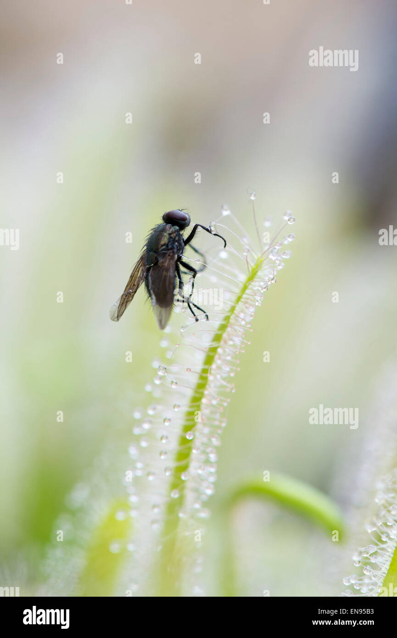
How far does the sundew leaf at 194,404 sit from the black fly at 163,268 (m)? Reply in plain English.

The Euclidean distance from the black fly at 163,268 to the sundew leaf at 194,404 measures 0.011 metres.

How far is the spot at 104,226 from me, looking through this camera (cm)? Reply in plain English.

From the viewpoint of this photo, the spot at 104,226 is 6.1 centimetres away.

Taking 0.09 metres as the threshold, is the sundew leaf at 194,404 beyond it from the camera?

no

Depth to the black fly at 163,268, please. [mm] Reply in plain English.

The black fly at 163,268 lies at roughly 50 millimetres from the camera.

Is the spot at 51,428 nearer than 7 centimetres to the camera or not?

yes

